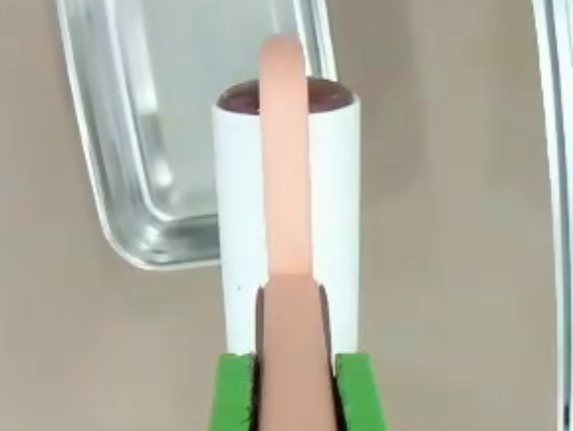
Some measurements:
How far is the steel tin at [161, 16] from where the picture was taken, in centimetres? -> 35.8 centimetres.
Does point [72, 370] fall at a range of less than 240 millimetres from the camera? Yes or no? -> No.
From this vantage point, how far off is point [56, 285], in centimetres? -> 42.8 centimetres.
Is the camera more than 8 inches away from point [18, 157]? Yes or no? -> Yes.
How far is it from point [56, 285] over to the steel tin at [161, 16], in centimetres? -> 17.9 centimetres.
